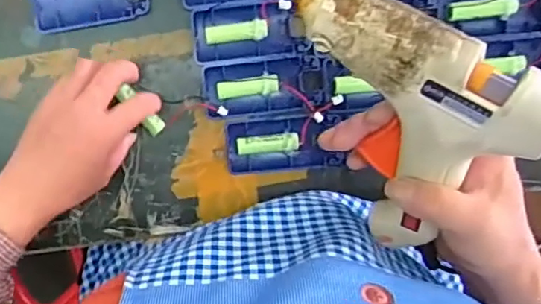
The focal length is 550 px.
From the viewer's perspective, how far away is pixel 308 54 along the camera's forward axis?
17.76 inches

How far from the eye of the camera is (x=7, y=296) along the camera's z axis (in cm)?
37.3

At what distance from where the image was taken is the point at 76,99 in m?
0.386

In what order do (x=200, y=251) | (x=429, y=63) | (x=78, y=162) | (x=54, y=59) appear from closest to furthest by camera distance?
(x=429, y=63) → (x=200, y=251) → (x=78, y=162) → (x=54, y=59)

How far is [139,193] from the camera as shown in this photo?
460 mm

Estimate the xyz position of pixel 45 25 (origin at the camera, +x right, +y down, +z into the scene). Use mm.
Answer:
(-186, -105, 430)

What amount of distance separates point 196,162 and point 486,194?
22.3 cm

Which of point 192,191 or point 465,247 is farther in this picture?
point 192,191

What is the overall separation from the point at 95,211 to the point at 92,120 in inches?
4.23

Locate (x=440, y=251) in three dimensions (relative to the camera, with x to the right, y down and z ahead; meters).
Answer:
(0.103, 0.063, 0.374)

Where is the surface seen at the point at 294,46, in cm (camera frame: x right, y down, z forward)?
(1.7, -8.4, 45.0)

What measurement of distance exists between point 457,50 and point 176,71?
23.1 cm

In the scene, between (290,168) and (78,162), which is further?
(290,168)

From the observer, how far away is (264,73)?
45.1 cm

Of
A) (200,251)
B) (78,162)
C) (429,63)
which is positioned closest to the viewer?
(429,63)

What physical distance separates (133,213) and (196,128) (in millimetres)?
91

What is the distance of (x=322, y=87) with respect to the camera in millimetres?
455

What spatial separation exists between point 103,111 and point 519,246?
275 mm

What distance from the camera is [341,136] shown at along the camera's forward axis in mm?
345

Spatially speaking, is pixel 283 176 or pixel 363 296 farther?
pixel 283 176

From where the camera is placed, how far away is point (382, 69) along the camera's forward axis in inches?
11.98

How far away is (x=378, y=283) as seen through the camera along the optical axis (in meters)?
0.308

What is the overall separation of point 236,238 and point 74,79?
6.63 inches
